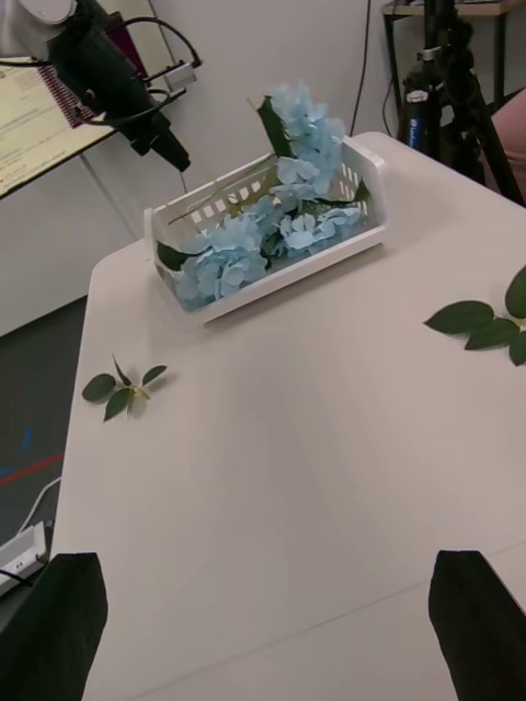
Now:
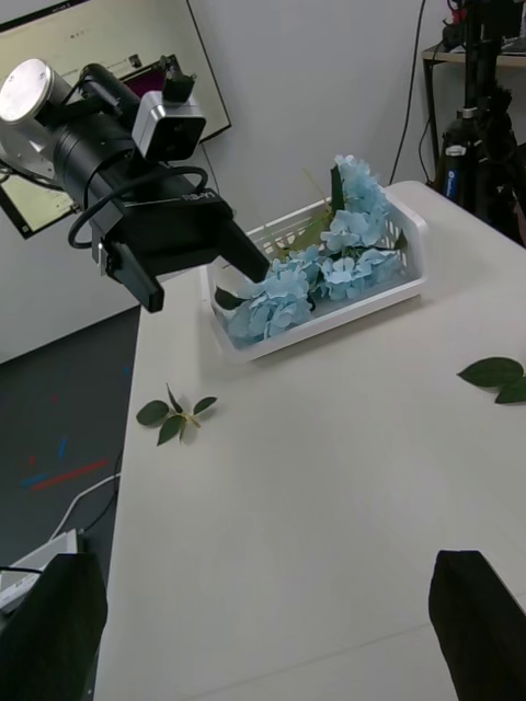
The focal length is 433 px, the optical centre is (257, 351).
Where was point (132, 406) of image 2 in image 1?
[78, 384]
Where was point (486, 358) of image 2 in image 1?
[453, 303]
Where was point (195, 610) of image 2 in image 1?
[141, 599]
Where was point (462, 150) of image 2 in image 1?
[424, 95]
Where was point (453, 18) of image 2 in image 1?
out of view
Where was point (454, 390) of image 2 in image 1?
[420, 339]
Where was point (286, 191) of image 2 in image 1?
[248, 160]
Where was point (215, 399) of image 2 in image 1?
[165, 367]
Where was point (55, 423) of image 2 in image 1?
[19, 414]
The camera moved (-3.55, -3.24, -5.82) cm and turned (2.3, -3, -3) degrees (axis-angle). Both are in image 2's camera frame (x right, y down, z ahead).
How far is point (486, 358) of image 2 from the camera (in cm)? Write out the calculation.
In image 1: (453, 303)
Lens distortion: small
Without the rotation = (453, 303) rotated by (-2.3, 3, 3) degrees = (482, 331)
Disparity in y = 331 − 358 = -27 px
Pixels from centre = 331 − 351 = -20 px
Depth = (focal length × move down − pixels from centre × move ahead) / disparity = (433 × (-3.24) − (-20) × (-5.82)) / (-27) = (-1402.92 − 116.4) / (-27) = -1519.32 / (-27) = 56.3 cm
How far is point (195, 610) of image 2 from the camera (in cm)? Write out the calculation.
In image 1: (141, 599)
Lens distortion: small
Without the rotation = (141, 599) rotated by (-2.3, 3, 3) degrees = (149, 613)
Disparity in x = 149 − 195 = -46 px
Pixels from centre = 149 − 257 = -108 px
Depth = (focal length × move right − pixels from centre × move ahead) / disparity = (433 × (-3.55) − (-108) × (-5.82)) / (-46) = (-1537.15 − 628.56) / (-46) = -2165.71 / (-46) = 47.1 cm
